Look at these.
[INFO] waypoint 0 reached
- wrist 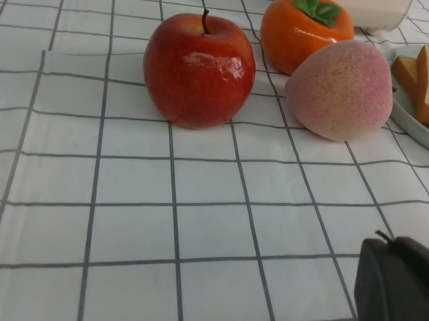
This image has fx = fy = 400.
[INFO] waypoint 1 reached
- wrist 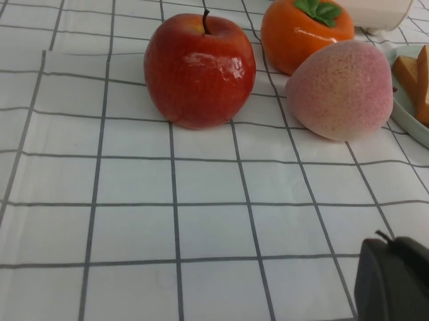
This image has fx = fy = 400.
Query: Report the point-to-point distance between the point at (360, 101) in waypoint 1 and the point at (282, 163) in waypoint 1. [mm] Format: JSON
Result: {"value_mm": 71}
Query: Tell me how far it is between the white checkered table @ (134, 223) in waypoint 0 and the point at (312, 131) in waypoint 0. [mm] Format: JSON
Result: {"value_mm": 157}
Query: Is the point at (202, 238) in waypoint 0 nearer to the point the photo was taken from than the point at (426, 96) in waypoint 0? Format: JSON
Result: {"value": true}
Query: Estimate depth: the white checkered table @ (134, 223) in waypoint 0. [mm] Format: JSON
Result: {"value_mm": 238}
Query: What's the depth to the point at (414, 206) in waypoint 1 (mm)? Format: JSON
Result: {"value_mm": 295}
